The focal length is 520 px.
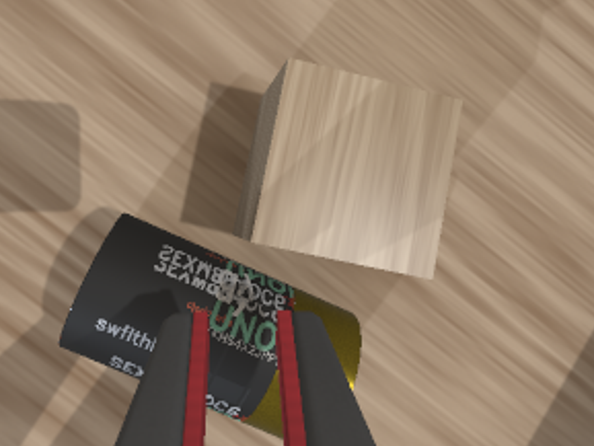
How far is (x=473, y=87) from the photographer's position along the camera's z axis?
0.16m

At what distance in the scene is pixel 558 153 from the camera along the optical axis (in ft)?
0.54

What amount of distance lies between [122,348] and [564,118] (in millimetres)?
141

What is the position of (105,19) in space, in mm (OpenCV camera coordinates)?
(-52, -56, 134)

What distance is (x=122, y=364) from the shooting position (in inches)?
4.35

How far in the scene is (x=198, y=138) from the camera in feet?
0.46

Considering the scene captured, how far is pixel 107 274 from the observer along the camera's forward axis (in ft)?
0.34

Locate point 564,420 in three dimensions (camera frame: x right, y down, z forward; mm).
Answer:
(75, 55, 164)

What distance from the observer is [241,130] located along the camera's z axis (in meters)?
0.14

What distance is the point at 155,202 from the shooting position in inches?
5.42

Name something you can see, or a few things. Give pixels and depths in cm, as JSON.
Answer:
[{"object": "cube", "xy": [350, 169], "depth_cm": 10.9}, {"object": "battery", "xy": [190, 280], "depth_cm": 11.1}]

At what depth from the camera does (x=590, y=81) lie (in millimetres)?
166
